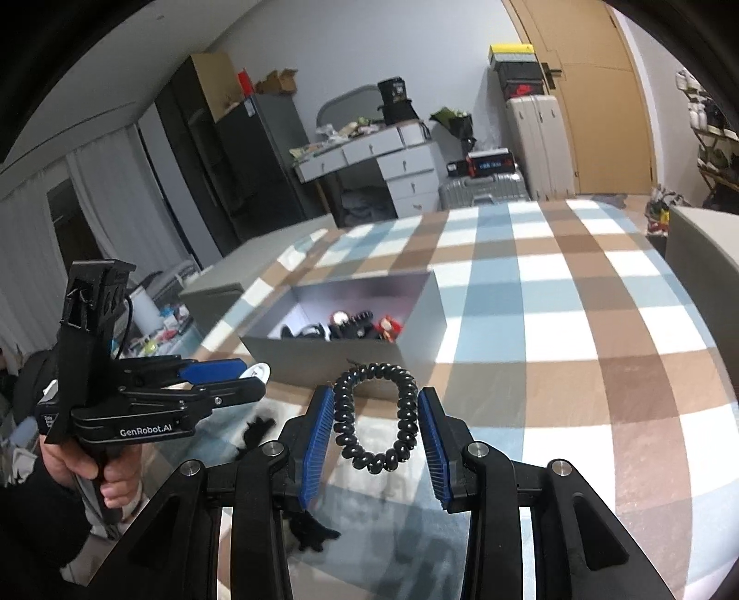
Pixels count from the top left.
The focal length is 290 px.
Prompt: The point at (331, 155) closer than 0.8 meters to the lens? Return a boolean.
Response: false

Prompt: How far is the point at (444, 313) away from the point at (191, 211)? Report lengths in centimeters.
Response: 315.4 centimeters

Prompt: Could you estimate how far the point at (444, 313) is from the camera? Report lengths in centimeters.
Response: 27.0 centimeters

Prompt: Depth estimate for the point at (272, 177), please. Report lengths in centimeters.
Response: 183.9 centimeters

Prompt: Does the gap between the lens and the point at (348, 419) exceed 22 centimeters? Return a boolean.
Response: false

